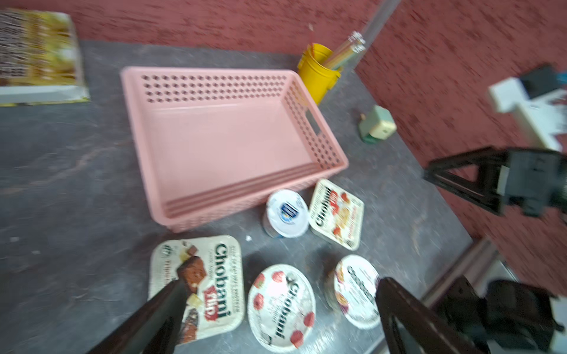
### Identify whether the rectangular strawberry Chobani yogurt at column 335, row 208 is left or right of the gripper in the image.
The side of the gripper that the rectangular strawberry Chobani yogurt at column 335, row 208 is on is the right.

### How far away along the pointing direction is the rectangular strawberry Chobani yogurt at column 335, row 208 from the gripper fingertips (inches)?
Projected onto the approach axis, the distance from the fingertips to the rectangular strawberry Chobani yogurt at column 335, row 208 comes to 10 inches.

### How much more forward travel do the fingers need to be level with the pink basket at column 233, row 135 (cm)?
The forward offset of the pink basket at column 233, row 135 from the gripper's fingertips along the approach axis is 35 centimeters.

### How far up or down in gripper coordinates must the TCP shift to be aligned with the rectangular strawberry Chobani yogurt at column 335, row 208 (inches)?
The up/down offset of the rectangular strawberry Chobani yogurt at column 335, row 208 from the tool axis, in the tool frame, is 6 inches down.

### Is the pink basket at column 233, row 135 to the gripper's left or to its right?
With respect to the fingers, the pink basket at column 233, row 135 is located on the left.

